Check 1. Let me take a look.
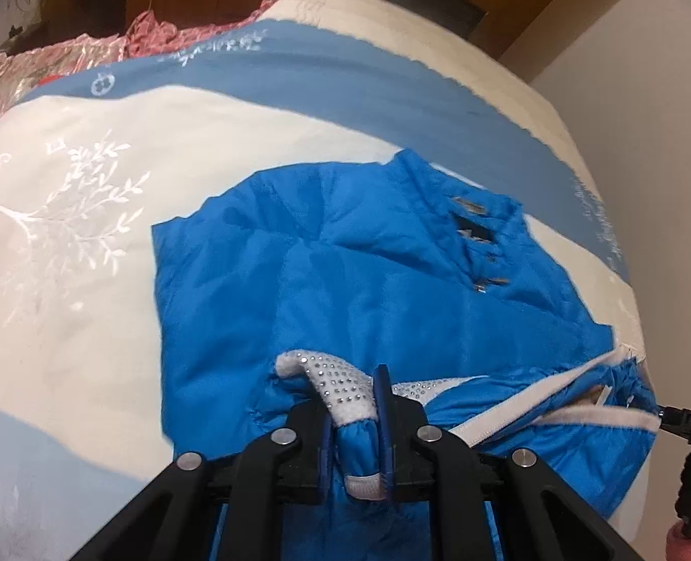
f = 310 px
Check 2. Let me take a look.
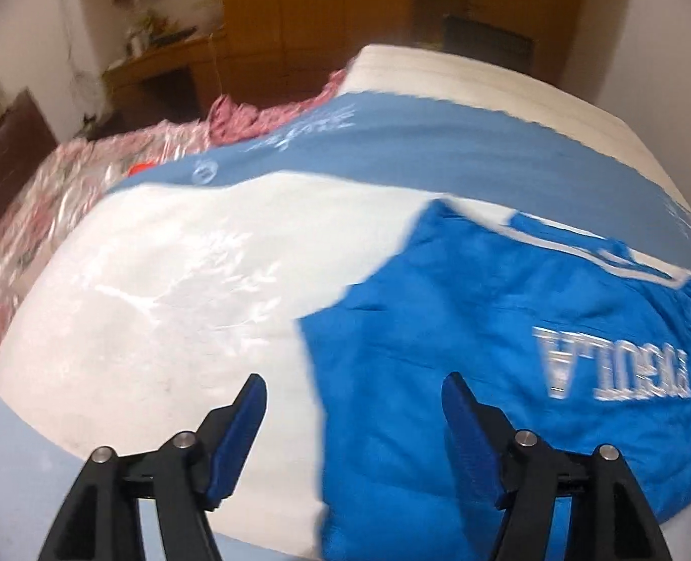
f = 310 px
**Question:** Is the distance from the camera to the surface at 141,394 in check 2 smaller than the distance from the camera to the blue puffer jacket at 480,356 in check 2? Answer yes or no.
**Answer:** no

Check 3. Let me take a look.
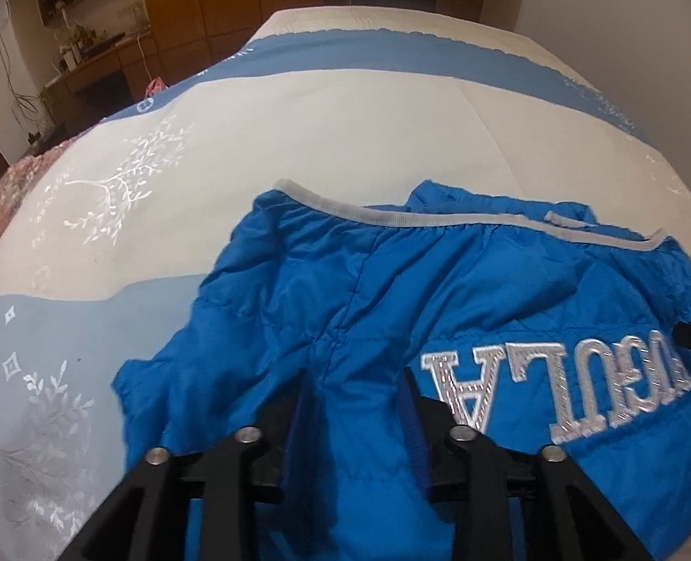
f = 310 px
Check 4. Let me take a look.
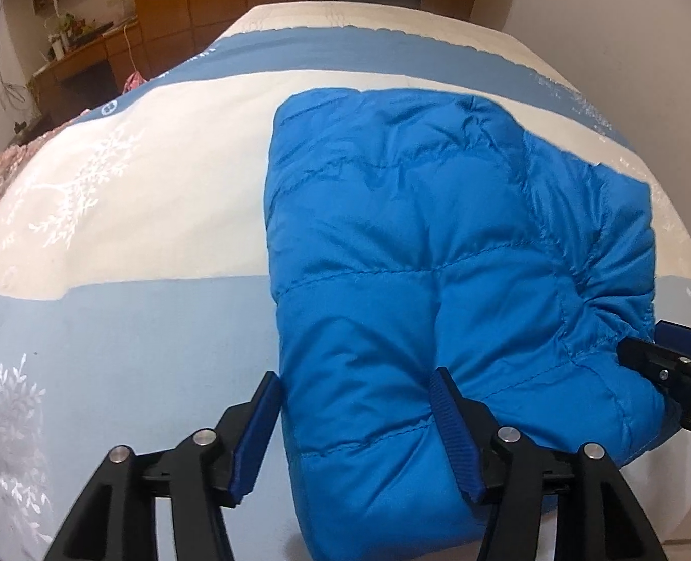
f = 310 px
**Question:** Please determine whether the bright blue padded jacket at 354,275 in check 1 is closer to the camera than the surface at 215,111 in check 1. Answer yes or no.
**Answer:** yes

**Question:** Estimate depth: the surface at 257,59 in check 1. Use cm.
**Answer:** The surface at 257,59 in check 1 sits about 30.7 cm away.

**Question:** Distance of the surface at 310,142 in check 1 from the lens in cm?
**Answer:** Estimated at 27.7 cm.

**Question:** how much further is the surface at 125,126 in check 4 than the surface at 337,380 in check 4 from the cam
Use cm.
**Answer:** The surface at 125,126 in check 4 sits 20.5 cm further back.

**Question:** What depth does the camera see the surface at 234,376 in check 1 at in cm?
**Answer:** The surface at 234,376 in check 1 sits about 14.0 cm away.

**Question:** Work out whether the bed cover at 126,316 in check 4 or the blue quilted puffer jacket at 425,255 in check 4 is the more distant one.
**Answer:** I'd go with the bed cover.

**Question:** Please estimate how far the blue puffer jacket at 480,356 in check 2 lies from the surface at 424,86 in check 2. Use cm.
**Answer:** approx 55.2 cm

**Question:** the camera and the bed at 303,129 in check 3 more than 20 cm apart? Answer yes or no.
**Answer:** yes

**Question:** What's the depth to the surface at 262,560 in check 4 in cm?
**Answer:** About 11.5 cm.

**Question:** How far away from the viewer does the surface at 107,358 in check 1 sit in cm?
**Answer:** Close to 15.6 cm.

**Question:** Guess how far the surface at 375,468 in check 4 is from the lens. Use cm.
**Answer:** Somewhere near 8.4 cm.

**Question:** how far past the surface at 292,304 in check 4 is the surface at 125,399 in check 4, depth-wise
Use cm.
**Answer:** 3.3 cm, approximately.

